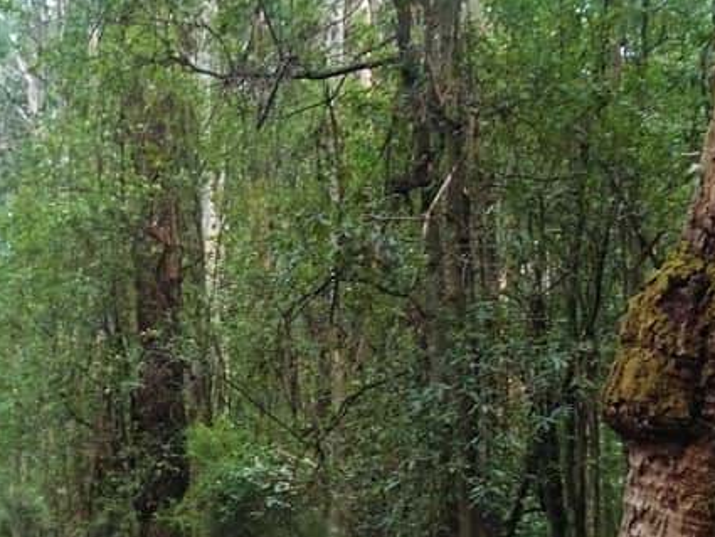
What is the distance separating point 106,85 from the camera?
854 cm

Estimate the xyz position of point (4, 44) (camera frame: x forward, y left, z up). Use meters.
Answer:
(20.39, 6.14, 3.88)

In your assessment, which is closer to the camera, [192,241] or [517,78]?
[517,78]

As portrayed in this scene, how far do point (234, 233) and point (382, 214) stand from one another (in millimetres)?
2458

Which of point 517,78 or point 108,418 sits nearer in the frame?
point 517,78

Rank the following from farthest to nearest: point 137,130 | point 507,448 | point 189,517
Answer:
point 137,130, point 189,517, point 507,448

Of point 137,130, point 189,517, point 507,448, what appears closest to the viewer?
point 507,448

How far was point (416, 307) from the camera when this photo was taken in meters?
5.56

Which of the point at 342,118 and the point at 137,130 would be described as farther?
the point at 137,130

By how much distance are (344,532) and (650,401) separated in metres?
2.82

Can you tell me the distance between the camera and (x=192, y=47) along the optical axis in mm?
6630

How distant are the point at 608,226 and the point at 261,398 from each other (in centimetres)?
304

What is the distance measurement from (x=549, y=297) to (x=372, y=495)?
142 cm

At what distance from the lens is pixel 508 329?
5470mm

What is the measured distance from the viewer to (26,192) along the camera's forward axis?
409 inches

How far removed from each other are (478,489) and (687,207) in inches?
61.3

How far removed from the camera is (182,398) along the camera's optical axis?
923 cm

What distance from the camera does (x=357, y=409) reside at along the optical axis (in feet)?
20.2

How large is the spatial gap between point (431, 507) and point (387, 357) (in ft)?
2.50

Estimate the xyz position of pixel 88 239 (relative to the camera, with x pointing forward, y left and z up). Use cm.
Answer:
(935, 214, 23)

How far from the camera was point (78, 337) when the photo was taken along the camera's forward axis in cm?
968

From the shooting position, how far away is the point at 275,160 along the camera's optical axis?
7.20 m

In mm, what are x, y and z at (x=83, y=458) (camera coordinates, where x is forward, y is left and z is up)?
(9804, 2296, -1590)
